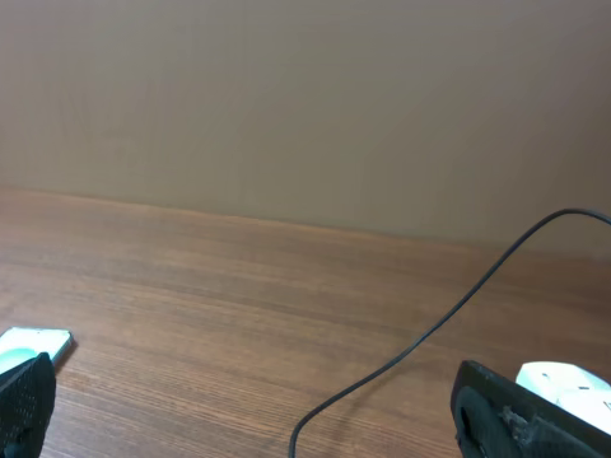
For alignment with the phone, is a left correction of the hand required? Reply YES or NO. YES
how far in front of the tool tip is the phone, along the approach
No need to be exact. Only counting the approach direction, the phone is forward of the fingertip plane by 9 in.
